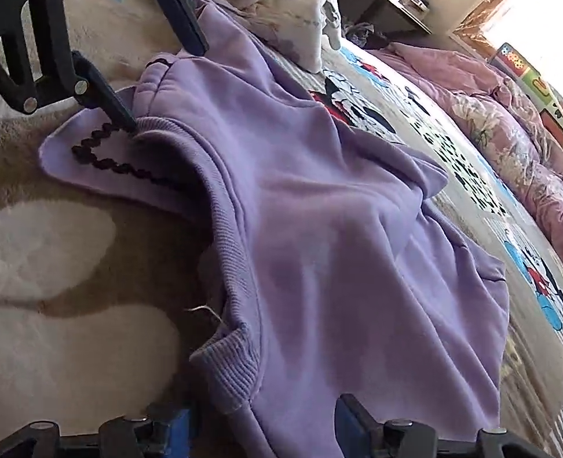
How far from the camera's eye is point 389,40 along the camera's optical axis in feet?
6.671

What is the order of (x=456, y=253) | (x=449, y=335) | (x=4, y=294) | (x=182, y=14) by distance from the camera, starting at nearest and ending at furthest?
(x=4, y=294) < (x=182, y=14) < (x=449, y=335) < (x=456, y=253)

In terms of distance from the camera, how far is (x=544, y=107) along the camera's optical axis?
153.8cm

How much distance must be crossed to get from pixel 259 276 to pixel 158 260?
0.164 feet

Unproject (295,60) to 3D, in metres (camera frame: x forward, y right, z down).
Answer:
(0.582, 0.020, -0.242)

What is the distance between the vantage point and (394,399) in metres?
0.189

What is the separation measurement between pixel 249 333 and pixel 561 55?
6.832ft

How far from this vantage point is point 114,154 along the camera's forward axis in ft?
0.742

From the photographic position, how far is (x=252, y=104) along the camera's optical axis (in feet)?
1.078

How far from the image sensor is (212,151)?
23.0 cm

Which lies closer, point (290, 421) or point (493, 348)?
point (290, 421)

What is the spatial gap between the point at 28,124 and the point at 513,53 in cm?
196.8

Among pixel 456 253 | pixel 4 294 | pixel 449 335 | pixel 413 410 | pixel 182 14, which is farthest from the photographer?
pixel 456 253

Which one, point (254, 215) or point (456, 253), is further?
point (456, 253)

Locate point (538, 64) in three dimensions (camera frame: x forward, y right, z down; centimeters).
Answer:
(161.2, 115.3, -79.3)

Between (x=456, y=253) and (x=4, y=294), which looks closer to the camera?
(x=4, y=294)

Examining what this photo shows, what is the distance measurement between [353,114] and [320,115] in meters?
0.205

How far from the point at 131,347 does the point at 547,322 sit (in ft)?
2.115

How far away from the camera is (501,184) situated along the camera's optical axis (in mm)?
1216

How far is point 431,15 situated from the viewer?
190.2 centimetres

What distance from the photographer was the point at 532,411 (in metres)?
0.347

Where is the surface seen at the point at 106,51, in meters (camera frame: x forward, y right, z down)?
(0.302, -0.135, -0.145)

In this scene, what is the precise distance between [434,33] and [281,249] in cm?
209.7
